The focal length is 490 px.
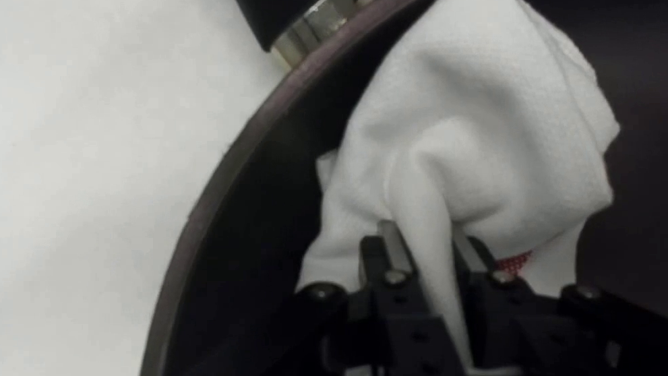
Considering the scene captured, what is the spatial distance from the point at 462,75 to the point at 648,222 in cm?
11.3

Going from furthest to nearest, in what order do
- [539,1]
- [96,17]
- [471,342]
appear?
[96,17] → [539,1] → [471,342]

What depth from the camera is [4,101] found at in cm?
19.6

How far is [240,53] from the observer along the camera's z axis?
196 millimetres

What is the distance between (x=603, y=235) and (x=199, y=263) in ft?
0.51

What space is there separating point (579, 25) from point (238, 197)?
0.453 feet

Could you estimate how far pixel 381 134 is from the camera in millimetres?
154

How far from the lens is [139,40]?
19.6 cm

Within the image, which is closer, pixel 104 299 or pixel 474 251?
pixel 474 251

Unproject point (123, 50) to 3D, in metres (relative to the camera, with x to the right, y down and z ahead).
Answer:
(-0.084, -0.054, 0.196)

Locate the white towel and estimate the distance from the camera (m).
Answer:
(495, 98), 0.143 m

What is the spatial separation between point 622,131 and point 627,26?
3.9 centimetres

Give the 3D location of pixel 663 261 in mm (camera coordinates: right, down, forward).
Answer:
(130, 29, 197)

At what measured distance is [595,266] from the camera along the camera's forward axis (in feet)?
0.65

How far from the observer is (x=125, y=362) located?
0.20m

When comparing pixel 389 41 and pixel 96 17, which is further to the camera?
pixel 96 17

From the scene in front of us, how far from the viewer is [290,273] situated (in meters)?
0.19

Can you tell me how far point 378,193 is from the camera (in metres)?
0.16
